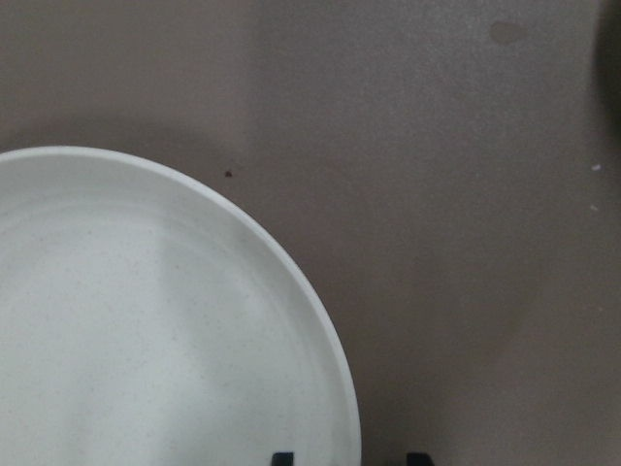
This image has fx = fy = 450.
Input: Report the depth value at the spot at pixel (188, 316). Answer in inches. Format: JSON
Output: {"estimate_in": 6.8}
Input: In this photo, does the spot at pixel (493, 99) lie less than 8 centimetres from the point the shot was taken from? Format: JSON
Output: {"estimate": false}
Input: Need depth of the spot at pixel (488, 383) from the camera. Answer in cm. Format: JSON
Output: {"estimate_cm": 16.5}
